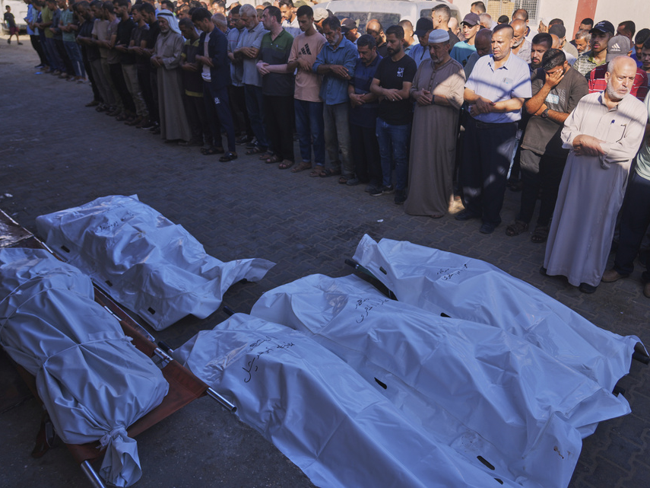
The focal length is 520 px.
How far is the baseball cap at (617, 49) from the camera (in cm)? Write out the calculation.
Edge pixels: (629, 38), (607, 63)
Physical size ≈ 25.5 cm
Size in the image = √((629 − 607)² + (63 − 38)²) = 33 px
Depth = focal length × physical size / size in the image = 520 × 25.5 / 33 = 401.8 cm
